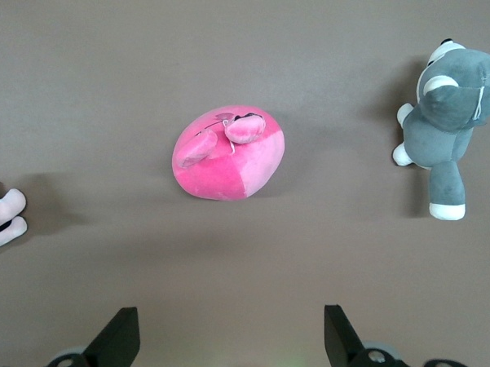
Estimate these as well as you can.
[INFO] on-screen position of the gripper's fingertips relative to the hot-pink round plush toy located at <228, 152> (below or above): Below
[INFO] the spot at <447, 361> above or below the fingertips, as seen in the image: Below
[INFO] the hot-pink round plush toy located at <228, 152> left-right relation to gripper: Left
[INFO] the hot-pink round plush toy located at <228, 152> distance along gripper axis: 11 in
